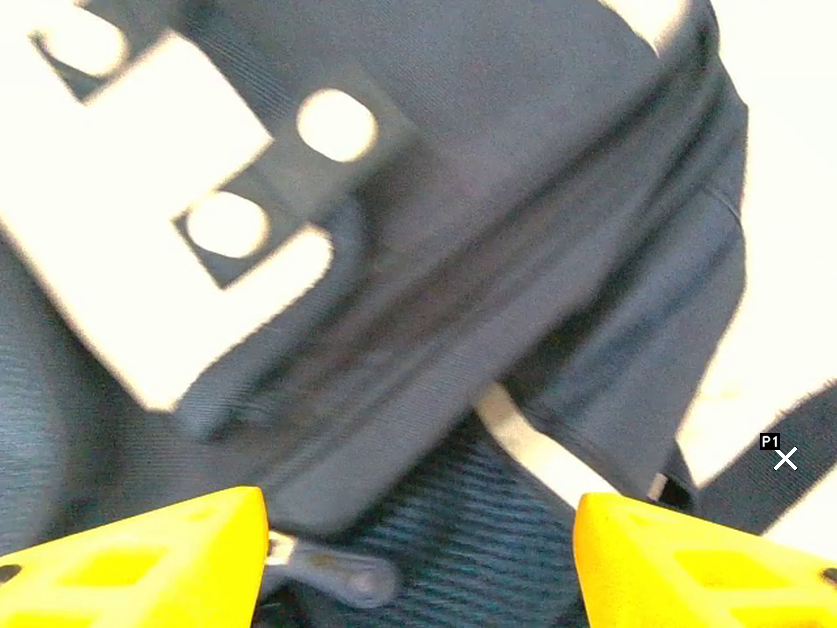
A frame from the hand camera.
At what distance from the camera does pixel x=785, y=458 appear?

Estimated at 194 mm.

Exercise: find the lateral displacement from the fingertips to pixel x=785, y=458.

Best guess: 138 mm right.

